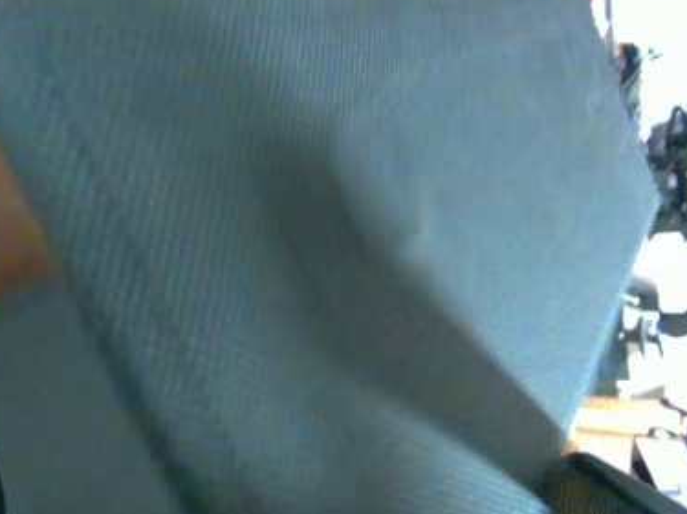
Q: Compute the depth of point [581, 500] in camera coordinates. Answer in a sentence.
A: Seen from the camera, point [581, 500] lies at a depth of 0.090 m.
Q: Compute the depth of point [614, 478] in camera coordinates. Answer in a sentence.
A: Seen from the camera, point [614, 478] lies at a depth of 0.085 m.
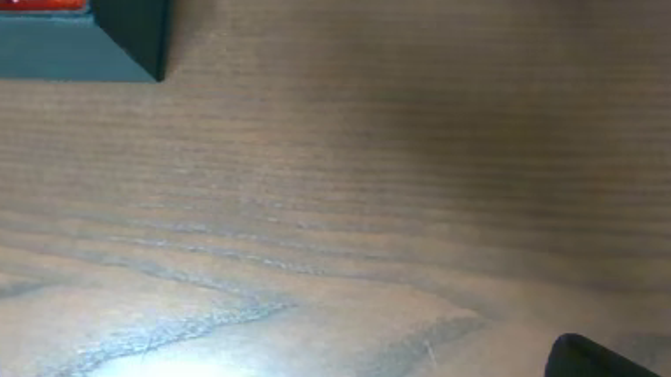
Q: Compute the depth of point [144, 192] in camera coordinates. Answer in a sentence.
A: Seen from the camera, point [144, 192] lies at a depth of 0.255 m.
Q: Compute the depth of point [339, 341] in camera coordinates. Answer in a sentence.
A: Seen from the camera, point [339, 341] lies at a depth of 0.248 m.
